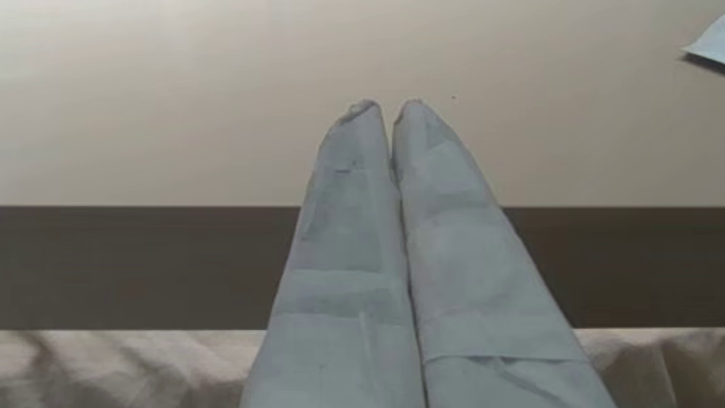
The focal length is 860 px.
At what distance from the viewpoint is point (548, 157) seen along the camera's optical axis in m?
0.46

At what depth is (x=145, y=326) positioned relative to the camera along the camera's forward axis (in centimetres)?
47.7

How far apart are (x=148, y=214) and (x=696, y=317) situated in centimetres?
30.5

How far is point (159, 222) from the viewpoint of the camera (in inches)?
16.56

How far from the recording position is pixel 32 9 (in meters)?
0.55

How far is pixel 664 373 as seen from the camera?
2.389 ft

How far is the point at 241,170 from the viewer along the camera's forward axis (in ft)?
1.43

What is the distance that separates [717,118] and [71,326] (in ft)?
1.25

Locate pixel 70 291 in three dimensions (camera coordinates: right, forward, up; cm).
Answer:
(-15.7, 45.2, -4.7)

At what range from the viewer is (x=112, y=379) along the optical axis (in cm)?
72.8

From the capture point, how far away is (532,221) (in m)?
0.43

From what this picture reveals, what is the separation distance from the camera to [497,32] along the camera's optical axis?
55.1cm

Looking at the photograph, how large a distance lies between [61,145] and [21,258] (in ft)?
0.20

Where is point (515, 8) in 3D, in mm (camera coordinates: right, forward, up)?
(100, 575, 130)

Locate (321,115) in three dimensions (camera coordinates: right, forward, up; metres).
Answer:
(-0.024, 0.475, 0.049)

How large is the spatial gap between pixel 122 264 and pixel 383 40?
0.22 meters

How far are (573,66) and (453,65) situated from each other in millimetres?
72

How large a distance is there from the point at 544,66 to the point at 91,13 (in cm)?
29.0
